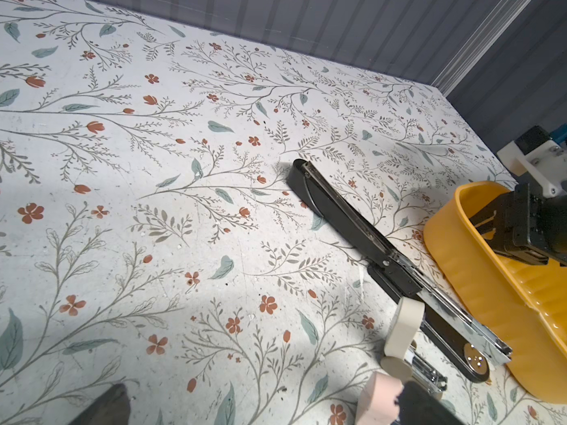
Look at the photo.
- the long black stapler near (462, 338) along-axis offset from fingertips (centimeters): 14.7
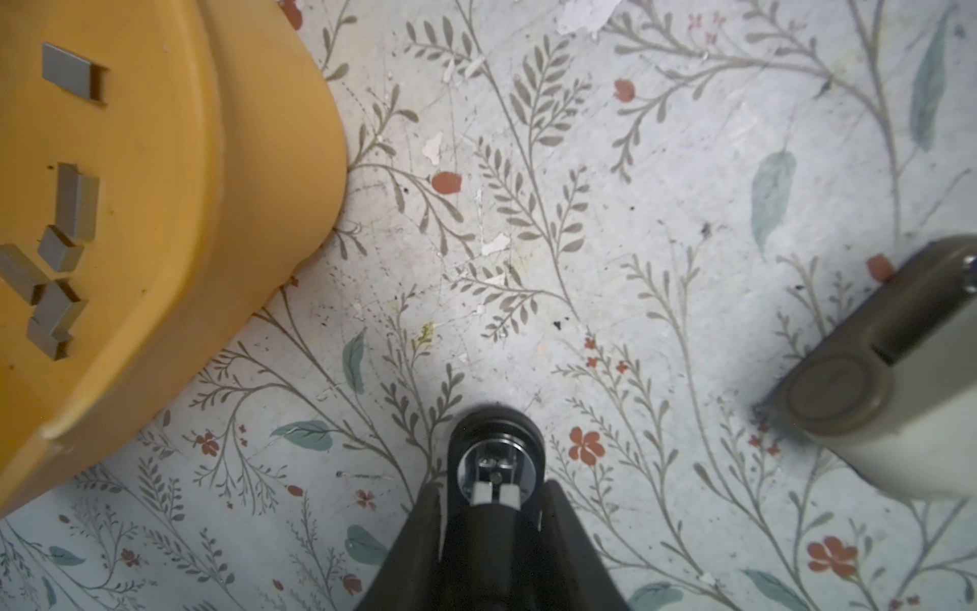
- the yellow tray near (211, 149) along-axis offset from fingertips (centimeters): 0.6
